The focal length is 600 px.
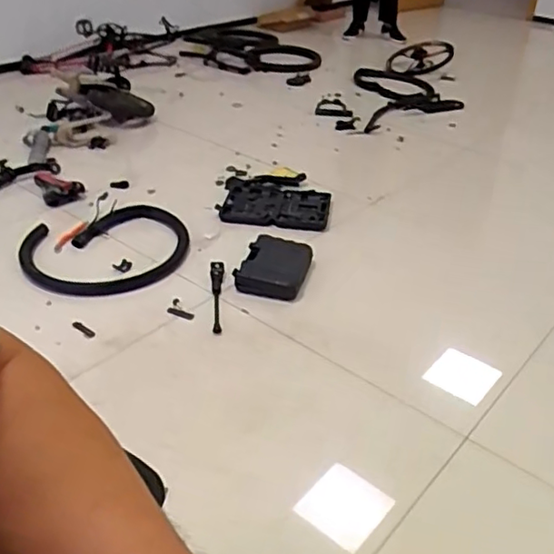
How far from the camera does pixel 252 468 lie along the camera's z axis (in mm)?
1266

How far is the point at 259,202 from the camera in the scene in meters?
2.081

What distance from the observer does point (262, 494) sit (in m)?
1.219

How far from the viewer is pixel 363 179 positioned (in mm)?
2359

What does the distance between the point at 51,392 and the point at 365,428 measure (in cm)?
106.3

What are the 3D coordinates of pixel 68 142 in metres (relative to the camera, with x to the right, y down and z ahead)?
(-0.798, -0.517, 2.369)

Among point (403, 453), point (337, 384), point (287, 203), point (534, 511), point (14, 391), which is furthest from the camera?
point (287, 203)

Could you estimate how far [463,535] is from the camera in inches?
44.19

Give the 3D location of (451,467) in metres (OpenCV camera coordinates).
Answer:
(0.367, 0.400, 1.243)

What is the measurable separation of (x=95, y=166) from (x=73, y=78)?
20.72 inches

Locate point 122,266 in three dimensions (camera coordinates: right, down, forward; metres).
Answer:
(-0.442, -0.029, 1.750)

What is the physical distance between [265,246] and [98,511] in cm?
151.5

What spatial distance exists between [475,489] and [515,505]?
79 mm

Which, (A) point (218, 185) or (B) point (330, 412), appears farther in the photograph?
(A) point (218, 185)

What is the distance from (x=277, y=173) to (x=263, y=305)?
0.825 meters

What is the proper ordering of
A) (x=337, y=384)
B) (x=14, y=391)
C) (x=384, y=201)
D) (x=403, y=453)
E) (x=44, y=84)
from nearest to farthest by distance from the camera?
(x=14, y=391)
(x=403, y=453)
(x=337, y=384)
(x=384, y=201)
(x=44, y=84)

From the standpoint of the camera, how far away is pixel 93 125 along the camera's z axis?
2.467 metres

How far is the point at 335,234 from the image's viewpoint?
6.369 ft

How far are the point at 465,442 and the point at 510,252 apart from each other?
4.143 feet

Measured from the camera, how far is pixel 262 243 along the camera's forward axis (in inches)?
72.13

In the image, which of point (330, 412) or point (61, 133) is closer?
point (330, 412)

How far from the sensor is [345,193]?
2274mm

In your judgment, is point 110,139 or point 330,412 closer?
point 330,412
